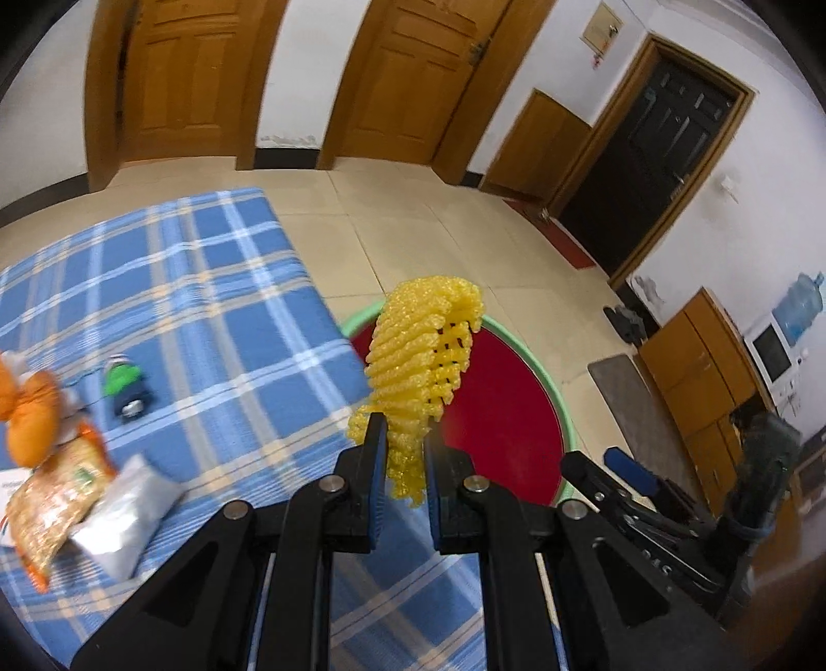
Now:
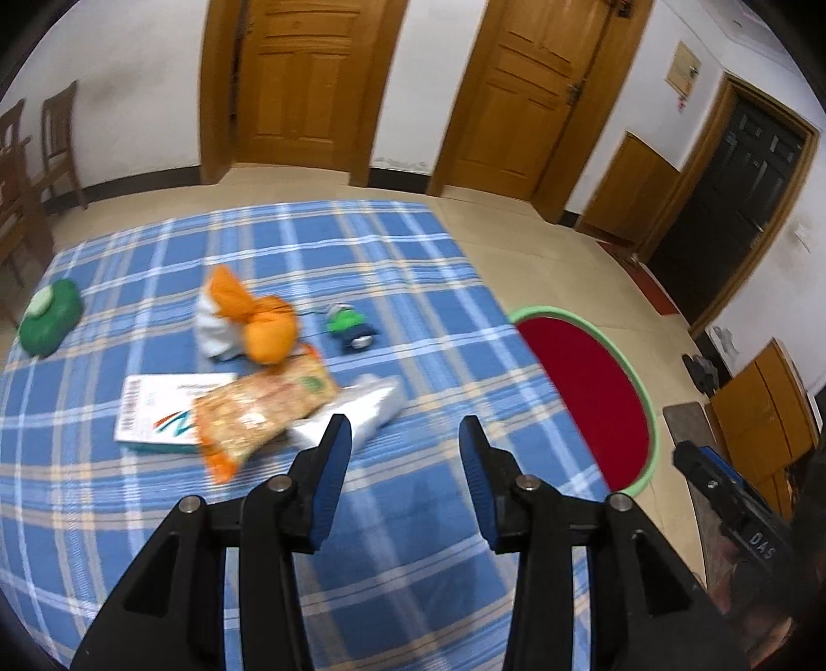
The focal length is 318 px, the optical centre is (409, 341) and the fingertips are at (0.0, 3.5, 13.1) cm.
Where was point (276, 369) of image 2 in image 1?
[50, 464]
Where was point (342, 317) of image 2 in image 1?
[114, 377]
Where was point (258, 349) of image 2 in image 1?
[20, 452]
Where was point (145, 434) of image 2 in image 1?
out of view
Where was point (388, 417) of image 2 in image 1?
[164, 509]
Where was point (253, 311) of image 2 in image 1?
[13, 405]
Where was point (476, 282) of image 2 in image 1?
[300, 282]
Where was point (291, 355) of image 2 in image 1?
[61, 444]
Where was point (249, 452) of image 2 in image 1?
[49, 563]
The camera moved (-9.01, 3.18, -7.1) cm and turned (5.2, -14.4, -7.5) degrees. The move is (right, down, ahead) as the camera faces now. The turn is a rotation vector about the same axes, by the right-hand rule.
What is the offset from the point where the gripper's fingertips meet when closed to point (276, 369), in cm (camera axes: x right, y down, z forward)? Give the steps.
Same point in image 1: (50, 464)
Lens distortion: too large to triangulate
Depth by eye ≈ 18.0 cm
Right of the camera ≈ -8.0 cm
Down from the camera ≈ 1.7 cm
Offset = (right, down, depth) - fingertips = (-8.0, 1.7, 18.0) - (0.0, 3.5, 13.1) = (-8.0, -1.8, 4.9) cm
Between the fingers? no
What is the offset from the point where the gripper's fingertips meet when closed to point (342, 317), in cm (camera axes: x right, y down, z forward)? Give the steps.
Same point in image 1: (114, 377)
Lens distortion: too large to triangulate
Depth by eye ≈ 23.3 cm
Right of the camera = (x - centre x) · depth / focal length = (342 - 409) · 23.3 / 318 = -4.9 cm
Down from the camera = (y - centre y) · depth / focal length = (317 - 341) · 23.3 / 318 = -1.8 cm
Offset = (right, down, depth) - fingertips = (-4.9, -1.8, 23.3) - (0.0, 3.5, 13.1) = (-4.9, -5.3, 10.2) cm
Between the fingers? no
